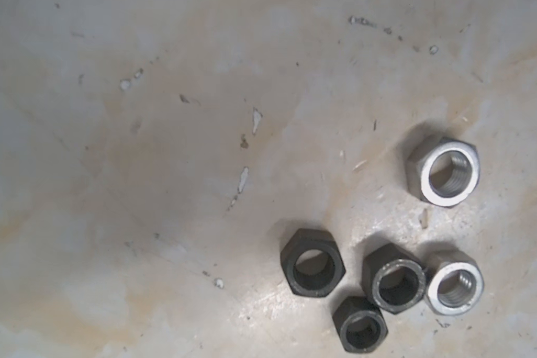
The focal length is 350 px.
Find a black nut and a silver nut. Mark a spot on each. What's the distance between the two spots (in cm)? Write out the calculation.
Black nut: at (314, 276), depth ~ 14.8 cm
Silver nut: at (439, 185), depth ~ 14.4 cm
Difference across the image ~ 6.2 cm
Depth difference = 14.8 - 14.4 = 0.4 cm
Total distance = sqrt(difference across the image**2 + depth difference**2) = sqrt(6.2**2 + 0.4**2) = 6.2 cm
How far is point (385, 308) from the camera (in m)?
0.145
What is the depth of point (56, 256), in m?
0.142
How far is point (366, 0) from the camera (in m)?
0.123
